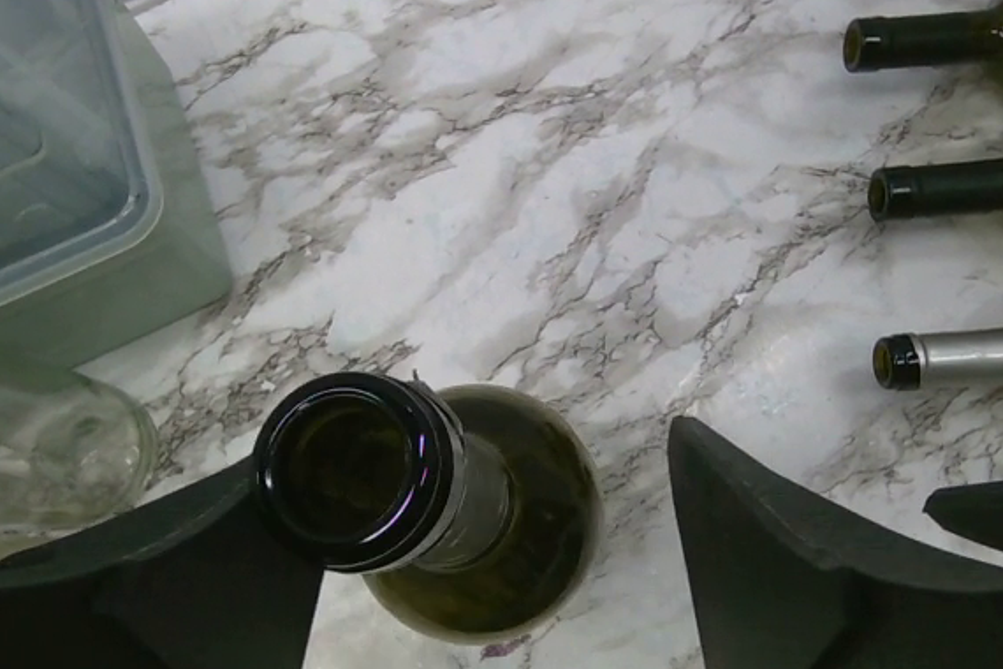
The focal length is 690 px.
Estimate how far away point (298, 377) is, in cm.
40.6
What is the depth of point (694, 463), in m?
0.127
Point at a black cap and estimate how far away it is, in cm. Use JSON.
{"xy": [896, 363], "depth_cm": 33.3}
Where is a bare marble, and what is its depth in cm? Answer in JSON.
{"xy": [553, 155], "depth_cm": 43.5}
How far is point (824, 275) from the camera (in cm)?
40.0
